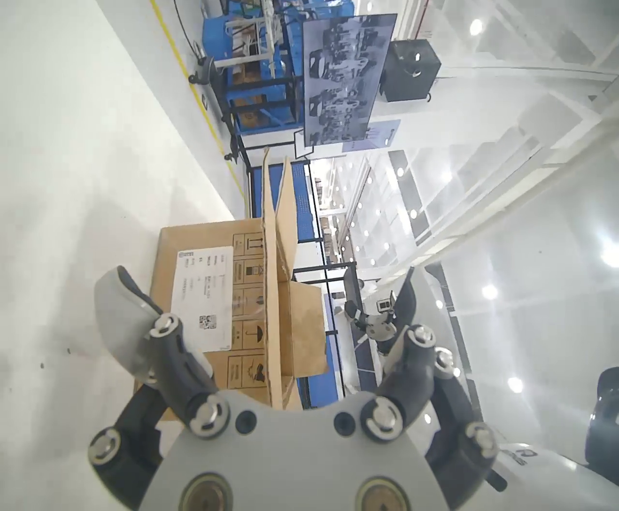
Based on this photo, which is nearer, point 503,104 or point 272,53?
point 272,53

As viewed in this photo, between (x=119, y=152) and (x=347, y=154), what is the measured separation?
13.993 ft

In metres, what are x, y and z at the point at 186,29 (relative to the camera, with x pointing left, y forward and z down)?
(0.994, 1.946, -2.088)

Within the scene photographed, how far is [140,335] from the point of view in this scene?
0.081m

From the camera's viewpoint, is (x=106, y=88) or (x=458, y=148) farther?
(x=458, y=148)

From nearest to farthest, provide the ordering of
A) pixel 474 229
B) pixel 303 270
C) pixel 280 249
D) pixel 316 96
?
1. pixel 280 249
2. pixel 303 270
3. pixel 316 96
4. pixel 474 229

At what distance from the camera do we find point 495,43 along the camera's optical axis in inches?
122.98

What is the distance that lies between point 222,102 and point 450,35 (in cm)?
388.8

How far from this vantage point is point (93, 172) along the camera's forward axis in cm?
21.4

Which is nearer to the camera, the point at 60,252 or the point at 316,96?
the point at 60,252

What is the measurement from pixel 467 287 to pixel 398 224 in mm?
2168

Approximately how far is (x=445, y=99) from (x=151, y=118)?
4410 mm

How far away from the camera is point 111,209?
0.776 ft

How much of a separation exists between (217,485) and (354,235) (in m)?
6.587

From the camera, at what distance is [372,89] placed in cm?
237.7

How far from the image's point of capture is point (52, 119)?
0.555ft

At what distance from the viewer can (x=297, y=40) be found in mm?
2773

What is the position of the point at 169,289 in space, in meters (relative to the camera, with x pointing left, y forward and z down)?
(0.152, 0.275, 0.036)

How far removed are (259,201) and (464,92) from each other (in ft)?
11.716

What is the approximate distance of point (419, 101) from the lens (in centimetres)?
328.3

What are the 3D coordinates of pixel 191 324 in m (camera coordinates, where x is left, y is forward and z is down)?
(0.118, 0.259, 0.073)

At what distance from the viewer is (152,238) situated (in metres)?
0.298

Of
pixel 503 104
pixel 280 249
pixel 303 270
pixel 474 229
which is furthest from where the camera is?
pixel 474 229
